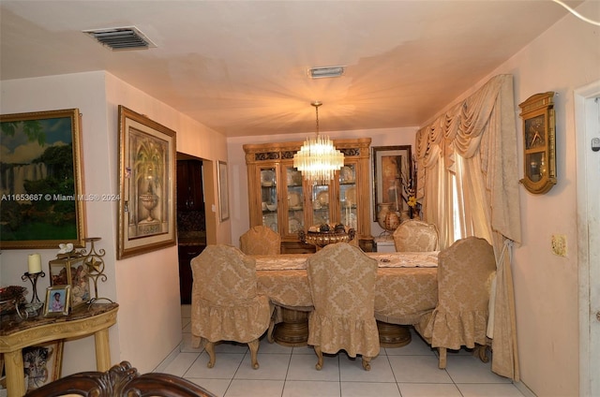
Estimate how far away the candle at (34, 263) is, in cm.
211.1
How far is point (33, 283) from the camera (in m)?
2.158
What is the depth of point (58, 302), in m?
2.068
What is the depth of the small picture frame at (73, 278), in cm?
217.2
